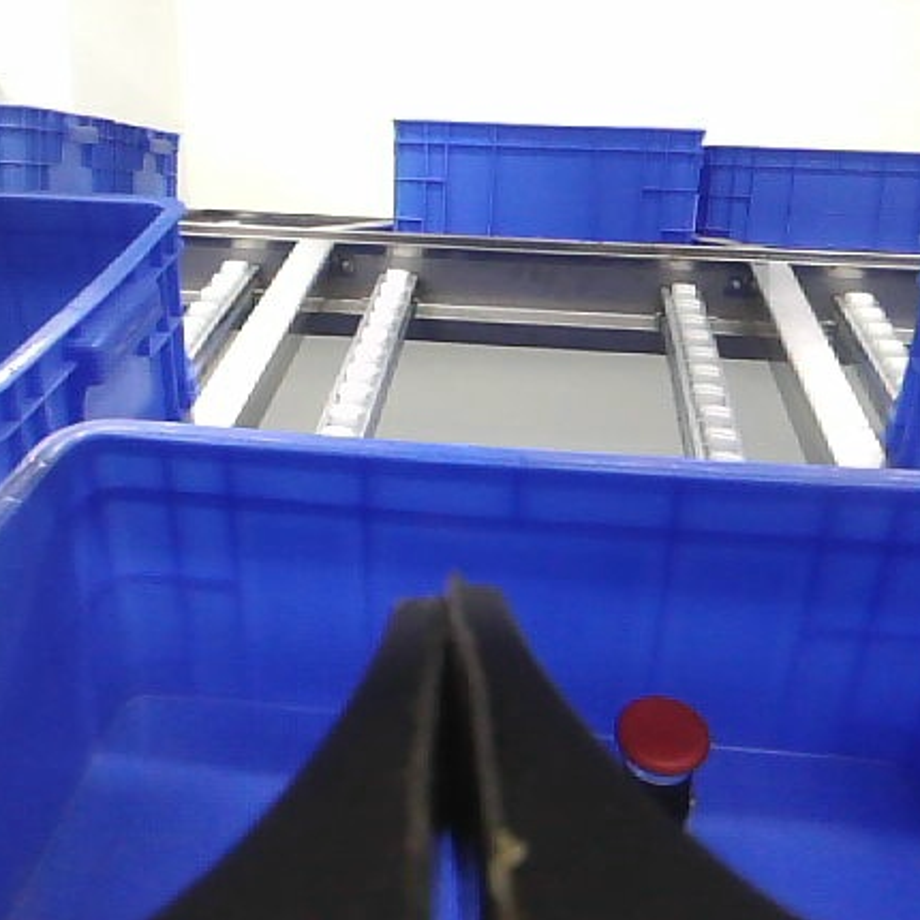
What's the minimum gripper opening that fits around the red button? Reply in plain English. Close to 1.5 inches.
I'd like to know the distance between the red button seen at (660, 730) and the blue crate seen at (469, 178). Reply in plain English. Straight line: 45.0 inches.
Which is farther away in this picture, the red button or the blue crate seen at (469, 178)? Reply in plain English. Farther: the blue crate
